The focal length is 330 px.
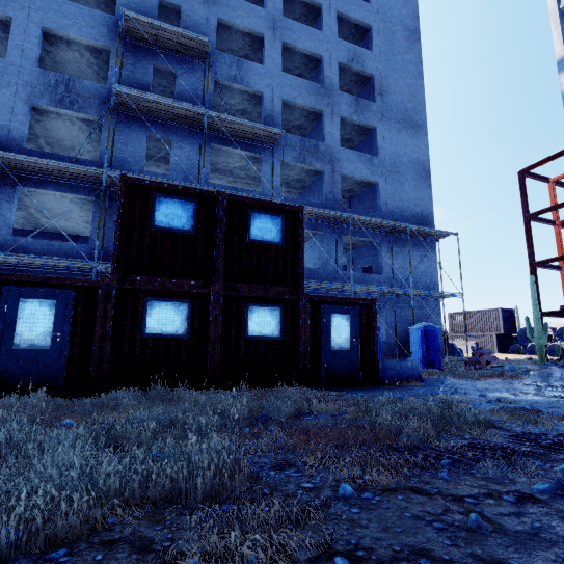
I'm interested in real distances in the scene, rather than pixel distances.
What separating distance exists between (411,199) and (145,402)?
21374 mm

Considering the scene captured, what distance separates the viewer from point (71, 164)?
531 inches

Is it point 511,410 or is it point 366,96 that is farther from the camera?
point 366,96

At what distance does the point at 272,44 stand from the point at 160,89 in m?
7.35

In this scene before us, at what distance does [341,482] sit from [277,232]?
7331 millimetres

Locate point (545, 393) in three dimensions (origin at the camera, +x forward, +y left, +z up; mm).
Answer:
(9243, -7377, -3112)

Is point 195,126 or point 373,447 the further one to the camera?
point 195,126

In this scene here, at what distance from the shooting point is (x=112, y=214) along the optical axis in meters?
15.4

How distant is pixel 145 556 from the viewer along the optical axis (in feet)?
5.98

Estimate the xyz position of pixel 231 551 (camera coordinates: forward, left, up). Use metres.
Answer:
(1.81, 0.28, -1.49)

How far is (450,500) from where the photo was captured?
253cm

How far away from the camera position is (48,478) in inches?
95.8

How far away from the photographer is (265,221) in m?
9.35

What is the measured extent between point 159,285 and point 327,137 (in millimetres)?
16748

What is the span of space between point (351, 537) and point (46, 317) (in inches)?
293

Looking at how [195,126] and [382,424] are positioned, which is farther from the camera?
[195,126]

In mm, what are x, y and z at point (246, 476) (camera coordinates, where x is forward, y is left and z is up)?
(2762, 295, -1633)

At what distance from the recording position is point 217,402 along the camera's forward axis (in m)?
5.91

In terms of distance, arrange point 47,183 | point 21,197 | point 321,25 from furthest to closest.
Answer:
1. point 321,25
2. point 21,197
3. point 47,183

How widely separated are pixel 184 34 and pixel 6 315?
16368 millimetres

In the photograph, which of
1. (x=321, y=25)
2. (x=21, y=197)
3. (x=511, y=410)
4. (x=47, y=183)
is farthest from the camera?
(x=321, y=25)

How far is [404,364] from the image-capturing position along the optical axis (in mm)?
10872

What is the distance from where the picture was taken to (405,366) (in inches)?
428
